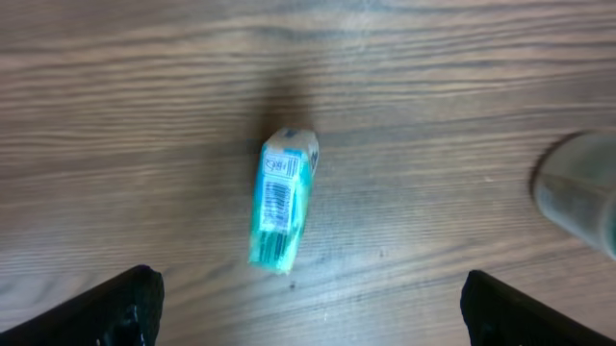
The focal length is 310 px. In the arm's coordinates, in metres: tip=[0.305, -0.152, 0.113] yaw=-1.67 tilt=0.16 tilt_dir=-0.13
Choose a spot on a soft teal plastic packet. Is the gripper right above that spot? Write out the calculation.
Soft teal plastic packet: pixel (290, 152)
Spot straight below the gripper: (306, 199)
Error right in the image: about -0.009 m
Error up in the image: about 0.025 m
Image right, in the arm's axes = (cos(yaw), sin(yaw)) = (cos(-1.67), sin(-1.67)) = (-0.099, -0.995)
Image up, in the arm's axes = (-sin(yaw), cos(yaw)) = (0.995, -0.099)
Move = error right * image right + error up * image up = -0.009 * (-0.099, -0.995) + 0.025 * (0.995, -0.099) = (0.026, 0.006) m
Goal = tip + move = (0.305, -0.152) + (0.026, 0.006) = (0.331, -0.146) m
Length of the move = sqrt(0.026^2 + 0.006^2) = 0.027 m
Lined up (within 0.02 m)? 0.027 >= 0.02, so no
